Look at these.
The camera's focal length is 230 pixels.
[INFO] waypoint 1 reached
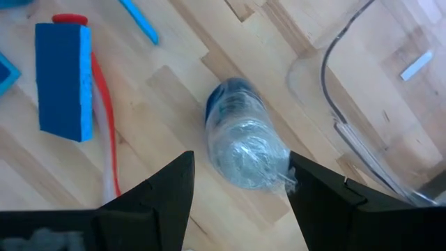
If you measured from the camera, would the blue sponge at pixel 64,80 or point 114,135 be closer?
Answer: The blue sponge at pixel 64,80
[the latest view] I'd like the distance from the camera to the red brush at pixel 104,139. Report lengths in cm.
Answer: 24.4 centimeters
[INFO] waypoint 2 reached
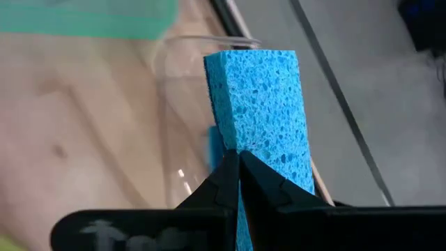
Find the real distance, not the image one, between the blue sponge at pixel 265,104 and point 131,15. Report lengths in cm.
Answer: 28.4 centimeters
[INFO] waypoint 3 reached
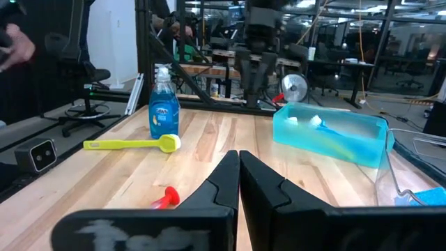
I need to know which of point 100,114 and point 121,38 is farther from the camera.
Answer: Point 121,38
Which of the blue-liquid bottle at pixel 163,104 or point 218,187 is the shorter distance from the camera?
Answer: Point 218,187
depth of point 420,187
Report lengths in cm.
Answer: 42.9 centimeters
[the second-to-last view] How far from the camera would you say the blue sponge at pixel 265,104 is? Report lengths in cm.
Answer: 11.6 centimeters
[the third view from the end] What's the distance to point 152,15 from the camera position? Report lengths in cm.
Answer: 23.0 centimeters
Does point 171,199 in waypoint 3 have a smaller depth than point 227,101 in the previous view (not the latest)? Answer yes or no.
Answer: No
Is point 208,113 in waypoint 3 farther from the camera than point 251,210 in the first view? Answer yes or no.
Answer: Yes
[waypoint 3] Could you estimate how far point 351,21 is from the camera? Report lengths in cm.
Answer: 393.8 centimeters
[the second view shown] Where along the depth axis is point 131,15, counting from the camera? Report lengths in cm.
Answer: 31.3 centimeters
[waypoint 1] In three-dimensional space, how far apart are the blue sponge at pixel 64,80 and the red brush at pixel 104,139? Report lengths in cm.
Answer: 7.1 centimeters
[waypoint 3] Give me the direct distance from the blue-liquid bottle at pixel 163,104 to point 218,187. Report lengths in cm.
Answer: 45.8 centimeters
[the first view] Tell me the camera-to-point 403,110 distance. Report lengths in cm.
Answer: 25.4 centimeters
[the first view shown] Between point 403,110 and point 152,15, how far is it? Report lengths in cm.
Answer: 29.3 centimeters
